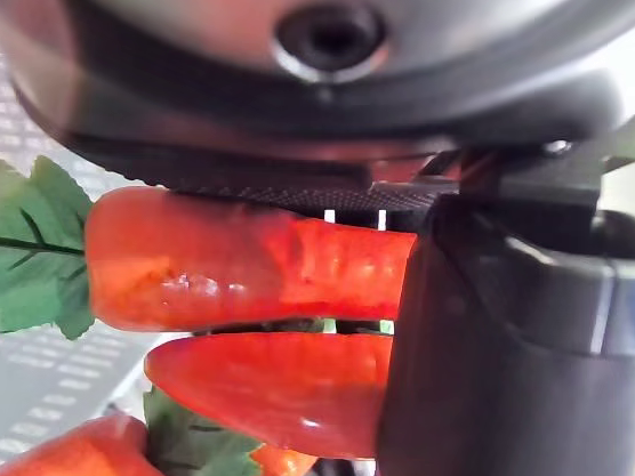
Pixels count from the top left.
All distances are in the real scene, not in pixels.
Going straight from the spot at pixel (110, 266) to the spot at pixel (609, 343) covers 3.6 in.
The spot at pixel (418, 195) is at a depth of 2.9 in.
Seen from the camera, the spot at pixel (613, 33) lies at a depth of 1.5 in.
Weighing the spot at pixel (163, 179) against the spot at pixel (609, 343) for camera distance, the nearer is the spot at pixel (609, 343).
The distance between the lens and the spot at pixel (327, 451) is 3.0 in.
